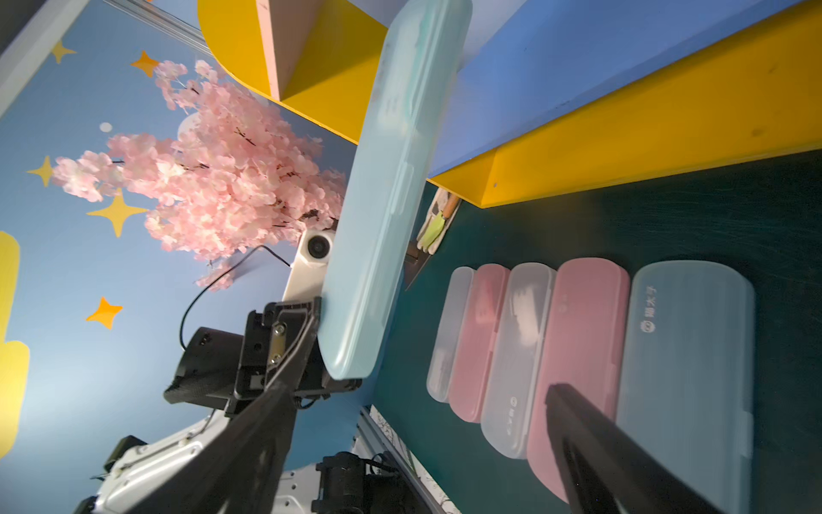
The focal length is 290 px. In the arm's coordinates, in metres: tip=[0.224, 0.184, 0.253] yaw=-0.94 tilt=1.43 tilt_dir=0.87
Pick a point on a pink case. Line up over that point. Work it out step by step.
Pink case: at (589, 300)
Spot straight below the gripper: (754, 488)
Offset right in the image ≈ -0.031 m
Offset up in the image ≈ 0.148 m
Image right, in the arm's axes = (cos(yaw), sin(yaw)) = (cos(-0.94), sin(-0.94)) = (0.590, -0.808)
Image up, in the arm's axes = (-sin(yaw), cos(yaw)) = (0.808, 0.590)
Move = offset right * image right + offset up * image up = -0.031 * (0.590, -0.808) + 0.148 * (0.808, 0.590) = (0.101, 0.112) m
Target = tip + move = (0.224, 0.184) + (0.101, 0.112) = (0.325, 0.296) m
Distance to move = sqrt(0.101^2 + 0.112^2) = 0.151 m
Lined up before the move (within 0.02 m)? 0.151 >= 0.02, so no
